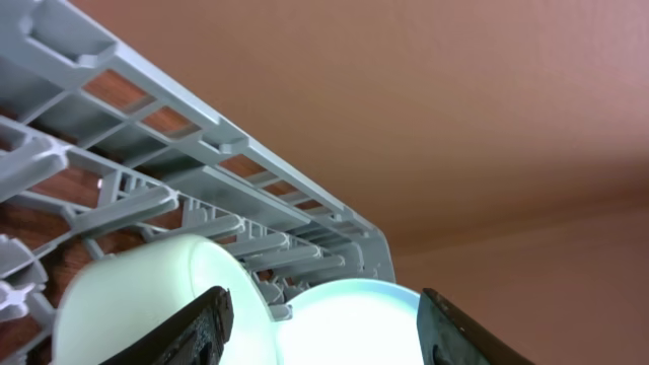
Input: Destination is the plate @ (350,324). Moving the pale-blue bowl @ (123,298) there: closer to the camera or farther from the camera?
A. closer
B. farther
Output: B.
Input: Tell me whether the pale-blue bowl @ (123,298) is left or right of the plate @ (350,324) in the image.
A. left
B. right
Output: A.
Input: In the frame, is the dishwasher rack @ (153,113) left or right of the gripper jaws?
A. left
B. right
Output: A.
Input: When the dishwasher rack @ (153,113) is moved to the pale-blue bowl @ (123,298), is the motion up or down in the image?
A. up
B. down
Output: B.
Input: To reach the plate @ (350,324) in this image, which way should the dishwasher rack @ (153,113) go vertically?
A. up
B. down
Output: B.
